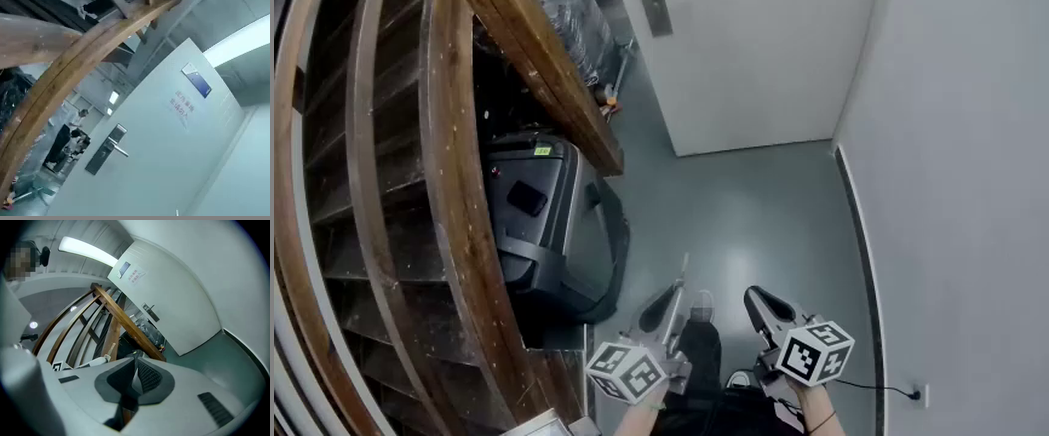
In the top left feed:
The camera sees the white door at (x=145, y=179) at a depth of 90.8 cm.
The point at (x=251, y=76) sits 144.0 cm from the camera.
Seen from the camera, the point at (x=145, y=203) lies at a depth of 87.2 cm.
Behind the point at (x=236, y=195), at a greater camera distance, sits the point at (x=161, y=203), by 20.0 cm.
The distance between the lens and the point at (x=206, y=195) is 88.7 cm.
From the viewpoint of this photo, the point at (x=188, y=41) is 117.1 cm away.
